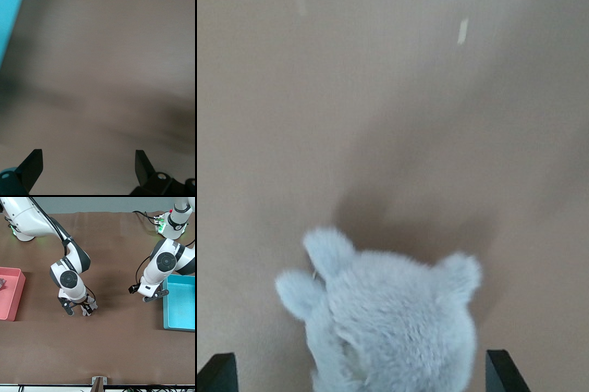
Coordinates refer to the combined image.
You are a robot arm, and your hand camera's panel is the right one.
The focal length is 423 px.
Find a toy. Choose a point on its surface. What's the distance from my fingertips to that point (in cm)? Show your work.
Where the fingertips would meet: at (362, 358), depth ≈ 16.4 cm
Toy: at (390, 346), depth ≈ 16.3 cm
Forward = object depth − fingertip depth = 16.3 − 16.4 = -0.1 cm
Right of the fingertips ≈ 1.1 cm
Down from the fingertips ≈ -0.5 cm
Total distance = √(forward² + right² + down²) = √((-0.1)² + 1.1² + (-0.5)²) = 1.2 cm
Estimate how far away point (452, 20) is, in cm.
21.8
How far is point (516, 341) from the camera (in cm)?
25.0
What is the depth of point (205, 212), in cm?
23.8
